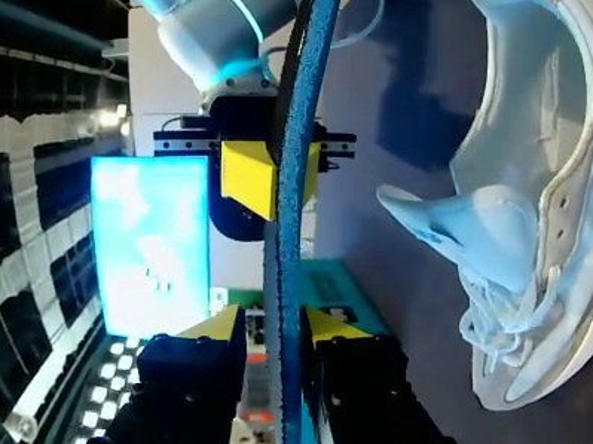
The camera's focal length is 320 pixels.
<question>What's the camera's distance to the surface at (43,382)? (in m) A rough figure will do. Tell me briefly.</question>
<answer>3.4 m, roughly.</answer>
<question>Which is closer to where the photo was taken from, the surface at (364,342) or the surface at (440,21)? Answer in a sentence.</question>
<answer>It's the surface at (364,342).</answer>
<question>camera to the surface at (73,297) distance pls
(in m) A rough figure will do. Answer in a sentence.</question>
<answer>The surface at (73,297) sits about 4.6 m away.</answer>
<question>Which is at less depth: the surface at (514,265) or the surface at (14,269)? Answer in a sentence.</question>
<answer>That's the surface at (514,265).</answer>
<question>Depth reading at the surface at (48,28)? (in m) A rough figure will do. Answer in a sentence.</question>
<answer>That's 2.8 m.</answer>
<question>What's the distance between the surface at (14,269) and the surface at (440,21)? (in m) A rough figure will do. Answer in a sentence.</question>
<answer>My estimate is 5.2 m.</answer>
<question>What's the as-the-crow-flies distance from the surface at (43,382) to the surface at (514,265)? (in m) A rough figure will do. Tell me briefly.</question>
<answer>6.0 m or so.</answer>
